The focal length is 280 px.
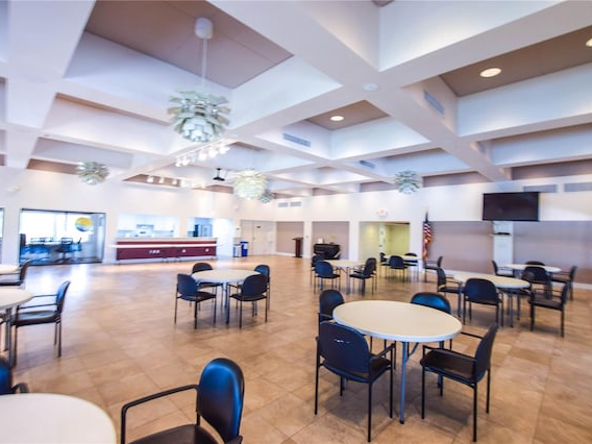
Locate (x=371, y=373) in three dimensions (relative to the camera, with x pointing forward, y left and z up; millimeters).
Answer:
(2333, -619, -1242)

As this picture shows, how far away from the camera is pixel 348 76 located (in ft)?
11.0

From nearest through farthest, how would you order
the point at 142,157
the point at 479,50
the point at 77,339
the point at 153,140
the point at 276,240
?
the point at 479,50 < the point at 77,339 < the point at 153,140 < the point at 142,157 < the point at 276,240

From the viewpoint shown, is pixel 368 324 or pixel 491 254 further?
pixel 491 254

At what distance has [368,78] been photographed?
11.2ft

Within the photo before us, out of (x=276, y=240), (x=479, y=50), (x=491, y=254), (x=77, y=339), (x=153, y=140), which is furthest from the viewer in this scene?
(x=276, y=240)

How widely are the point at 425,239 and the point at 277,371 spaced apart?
937cm

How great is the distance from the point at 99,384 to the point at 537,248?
11.7 m

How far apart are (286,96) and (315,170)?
23.7ft

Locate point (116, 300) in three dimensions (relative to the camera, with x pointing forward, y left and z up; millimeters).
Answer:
(6173, 3913, -1710)

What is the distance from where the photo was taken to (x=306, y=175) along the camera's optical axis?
11212 millimetres

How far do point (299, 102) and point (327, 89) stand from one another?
1.64 feet

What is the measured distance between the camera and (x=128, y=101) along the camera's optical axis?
4146 millimetres

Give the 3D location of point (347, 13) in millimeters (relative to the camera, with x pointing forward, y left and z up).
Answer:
(2790, -505, 2050)

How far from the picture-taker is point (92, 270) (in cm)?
1015

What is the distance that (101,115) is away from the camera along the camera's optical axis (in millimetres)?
6229

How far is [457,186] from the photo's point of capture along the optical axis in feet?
35.1

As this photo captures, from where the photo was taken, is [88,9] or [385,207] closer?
[88,9]

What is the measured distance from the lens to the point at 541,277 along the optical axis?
21.7 ft

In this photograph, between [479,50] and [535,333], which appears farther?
[535,333]

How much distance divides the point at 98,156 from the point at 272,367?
28.1 ft

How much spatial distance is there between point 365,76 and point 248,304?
500 centimetres

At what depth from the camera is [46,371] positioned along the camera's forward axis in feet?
10.5
